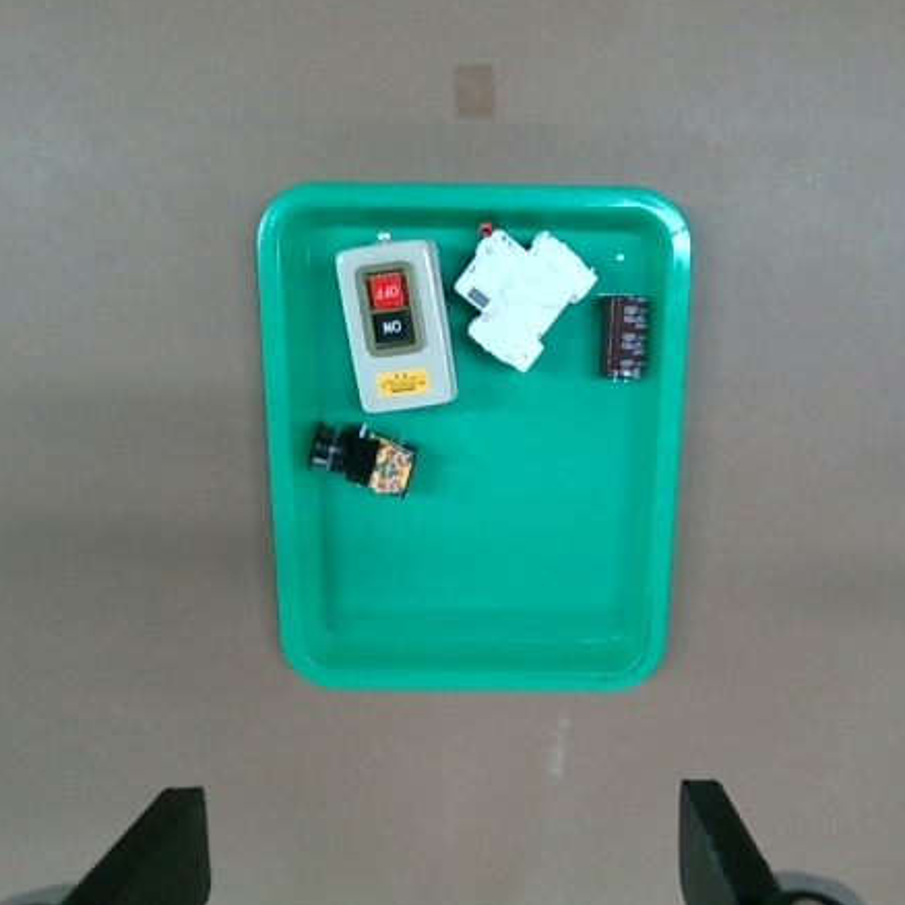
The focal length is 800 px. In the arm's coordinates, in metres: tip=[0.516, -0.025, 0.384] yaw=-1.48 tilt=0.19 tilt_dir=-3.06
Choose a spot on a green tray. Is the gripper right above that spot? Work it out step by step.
Green tray: pixel (517, 571)
Spot straight below the gripper: (482, 428)
Gap right in the image ≈ 0.023 m
Gap up in the image ≈ -0.102 m
Image right, in the arm's axes = (cos(yaw), sin(yaw)) = (cos(-1.48), sin(-1.48)) = (0.091, -0.996)
Image up, in the arm's axes = (-sin(yaw), cos(yaw)) = (0.996, 0.091)
Move = gap right × image right + gap up × image up = 0.023 × (0.091, -0.996) + (-0.102) × (0.996, 0.091) = (-0.099, -0.032) m
Goal = tip + move = (0.516, -0.025) + (-0.099, -0.032) = (0.417, -0.057) m
Length of the move = √((-0.099)² + (-0.032)²) = 0.104 m
Lined up (within 0.02 m)? 0.104 ≥ 0.02, so no
